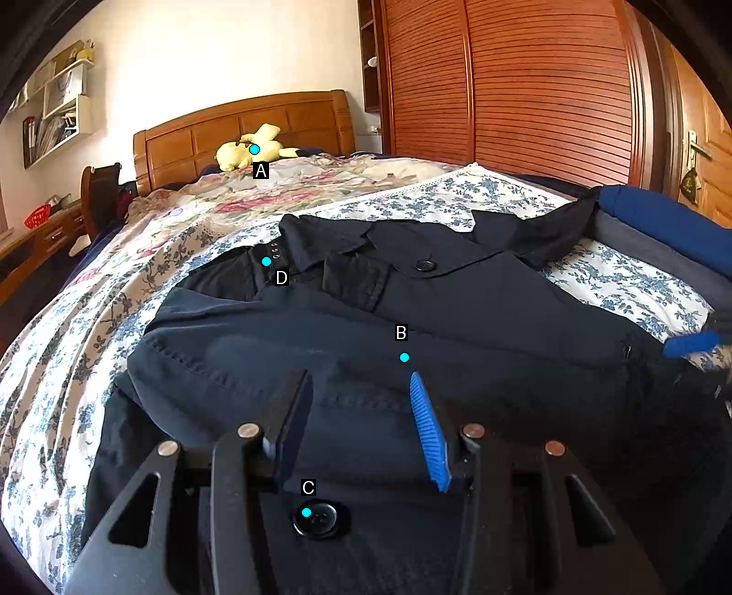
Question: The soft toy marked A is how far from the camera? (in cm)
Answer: roughly 132.0 cm

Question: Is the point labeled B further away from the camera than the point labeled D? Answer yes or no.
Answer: no

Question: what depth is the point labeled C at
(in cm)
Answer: roughly 10.7 cm

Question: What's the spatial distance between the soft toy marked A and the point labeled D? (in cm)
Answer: roughly 134.3 cm

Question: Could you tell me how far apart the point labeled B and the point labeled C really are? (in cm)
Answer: roughly 12.5 cm

